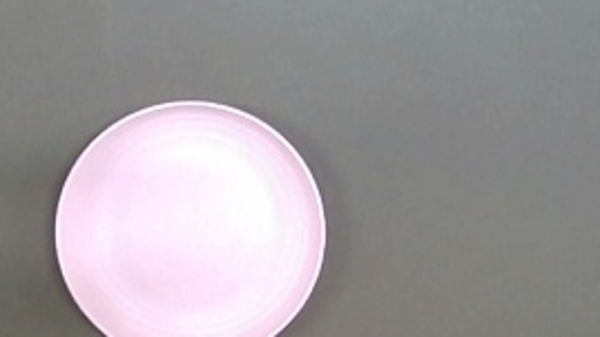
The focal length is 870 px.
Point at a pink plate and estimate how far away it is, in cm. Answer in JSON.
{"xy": [192, 208], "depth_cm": 64.9}
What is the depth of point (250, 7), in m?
0.637
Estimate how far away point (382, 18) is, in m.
0.642
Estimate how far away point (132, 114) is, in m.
0.645
